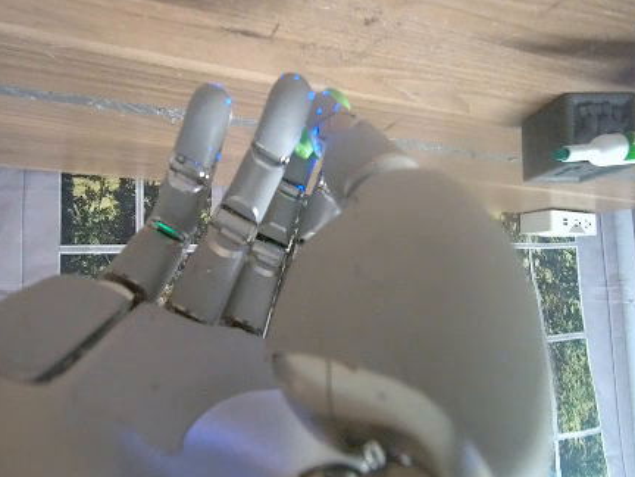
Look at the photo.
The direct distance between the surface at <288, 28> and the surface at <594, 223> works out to 85.5 centimetres.
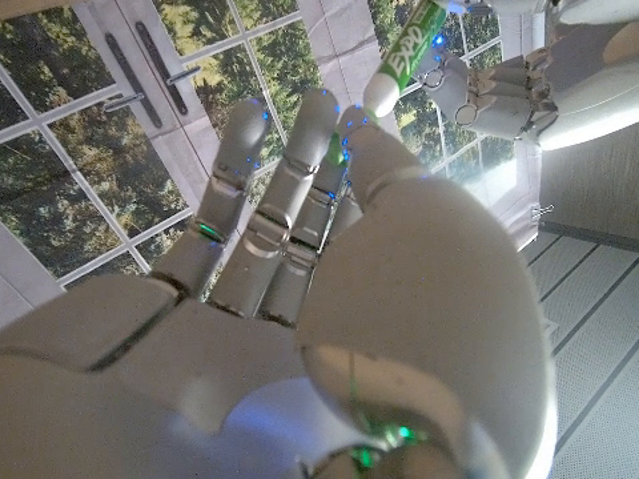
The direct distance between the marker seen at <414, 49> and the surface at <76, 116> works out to 48.3 centimetres.
